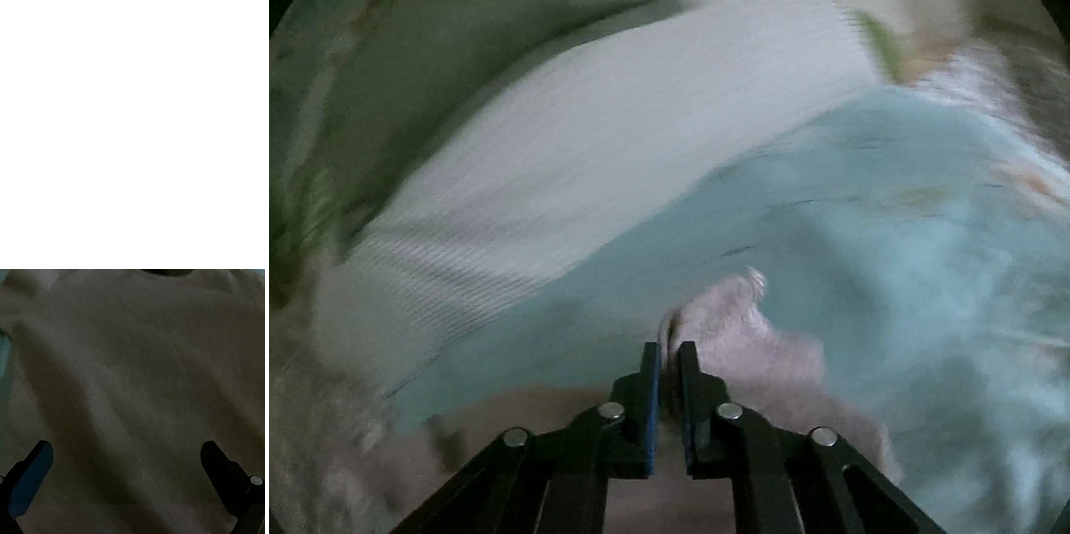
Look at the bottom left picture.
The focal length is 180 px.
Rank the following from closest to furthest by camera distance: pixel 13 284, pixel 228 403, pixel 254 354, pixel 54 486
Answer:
pixel 54 486 < pixel 228 403 < pixel 254 354 < pixel 13 284

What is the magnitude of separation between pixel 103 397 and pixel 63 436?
0.05m

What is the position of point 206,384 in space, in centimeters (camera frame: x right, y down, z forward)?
(7.9, -1.7, 18.0)

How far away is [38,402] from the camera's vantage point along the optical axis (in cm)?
16.6

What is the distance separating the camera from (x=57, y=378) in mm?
171

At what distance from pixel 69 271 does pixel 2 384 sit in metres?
0.25

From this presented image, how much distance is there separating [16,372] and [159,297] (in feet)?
0.71

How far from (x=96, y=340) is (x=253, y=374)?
197 millimetres

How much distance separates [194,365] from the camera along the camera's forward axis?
0.19 m

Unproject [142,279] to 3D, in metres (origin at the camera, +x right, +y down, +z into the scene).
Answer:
(0.018, -0.199, 0.247)

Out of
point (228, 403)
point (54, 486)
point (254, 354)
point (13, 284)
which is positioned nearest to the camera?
point (54, 486)

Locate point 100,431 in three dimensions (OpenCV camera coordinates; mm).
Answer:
(-28, 26, 156)

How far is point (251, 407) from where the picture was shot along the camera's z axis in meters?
0.17

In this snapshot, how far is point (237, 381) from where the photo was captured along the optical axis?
7.28 inches

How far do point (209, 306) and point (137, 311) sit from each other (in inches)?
4.40

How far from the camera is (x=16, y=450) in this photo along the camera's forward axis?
0.15 meters

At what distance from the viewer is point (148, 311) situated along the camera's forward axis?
0.691 feet

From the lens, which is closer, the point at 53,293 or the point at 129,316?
the point at 129,316

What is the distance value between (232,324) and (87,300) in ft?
0.69

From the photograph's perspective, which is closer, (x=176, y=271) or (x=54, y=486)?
(x=54, y=486)

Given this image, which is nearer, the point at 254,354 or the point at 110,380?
the point at 110,380

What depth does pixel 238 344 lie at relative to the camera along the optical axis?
20.5 centimetres

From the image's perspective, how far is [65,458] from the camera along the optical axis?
5.77 inches
